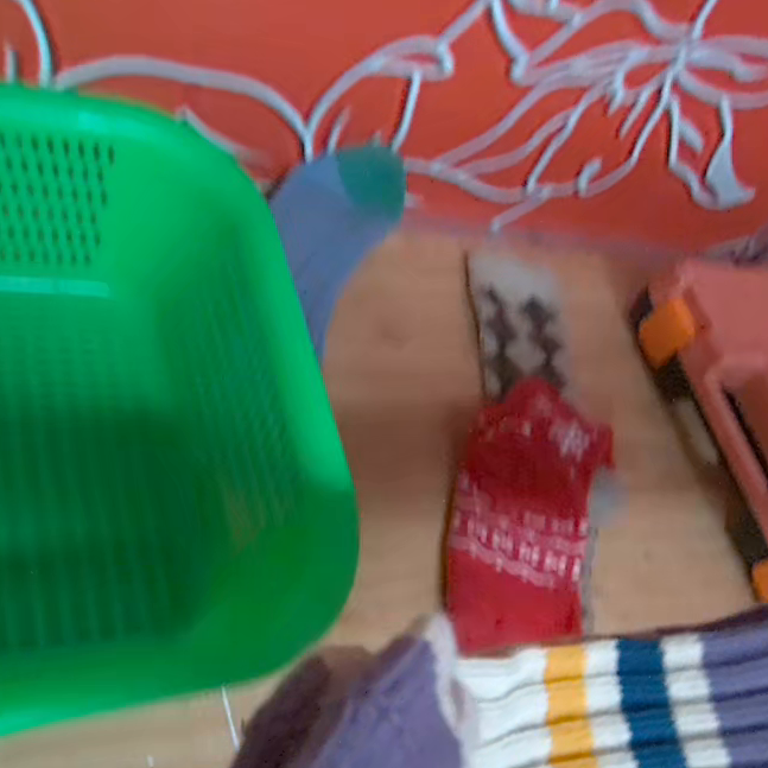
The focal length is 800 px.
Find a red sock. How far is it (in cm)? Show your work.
Location: (518, 541)
Opposite edges: (452, 507), (589, 530)
Size in the image = √((589 − 452)² + (530 − 507)²) = 139 px
True size ≈ 8.3 cm
Distance from the camera = focal length × true size ÷ size in the image = 800 × 8.3 ÷ 139 = 47.8 cm
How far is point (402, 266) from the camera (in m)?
0.548
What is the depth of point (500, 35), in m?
0.491
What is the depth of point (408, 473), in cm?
46.8
